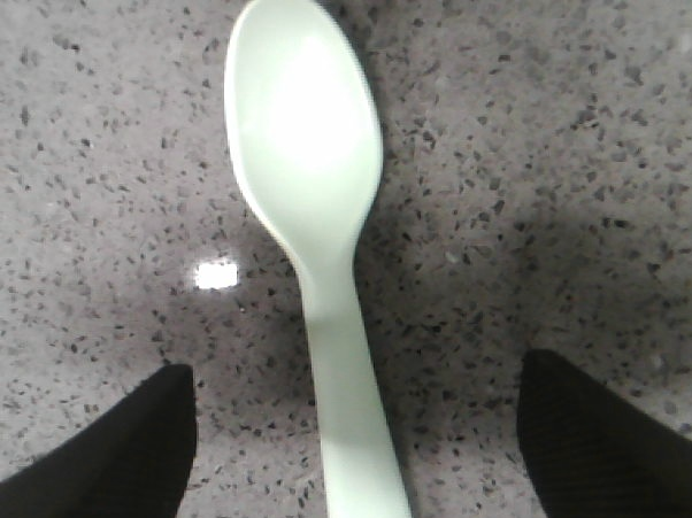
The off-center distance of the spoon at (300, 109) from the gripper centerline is 0.4 inches to the left.
